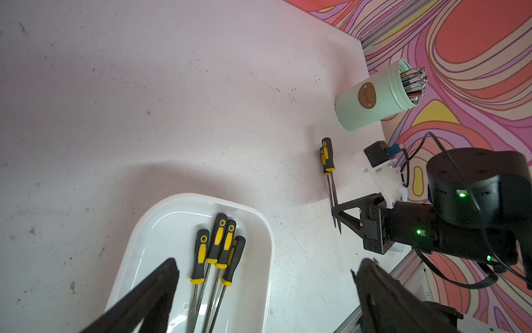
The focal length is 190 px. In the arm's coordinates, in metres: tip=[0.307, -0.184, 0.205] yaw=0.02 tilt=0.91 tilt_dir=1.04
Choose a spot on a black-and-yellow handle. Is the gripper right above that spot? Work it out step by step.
Black-and-yellow handle: at (202, 236)
Going straight down, the gripper lands at: (186, 238)
Offset right in the image ≈ 0.016 m
Offset up in the image ≈ 0.002 m
Image right, in the arm's axes = (cos(yaw), sin(yaw)) = (cos(0.02), sin(0.02)) = (1.000, 0.020)
Image up, in the arm's axes = (-sin(yaw), cos(yaw)) = (-0.020, 1.000)
Move = offset right · image right + offset up · image up = 0.016 · (1.000, 0.020) + 0.002 · (-0.020, 1.000) = (0.016, 0.002) m
Goal = tip + move = (0.307, -0.184) + (0.016, 0.002) = (0.323, -0.182) m
Length of the move = √(0.016² + 0.002²) = 0.016 m
Lined up (within 0.02 m)? 0.016 < 0.02, so yes
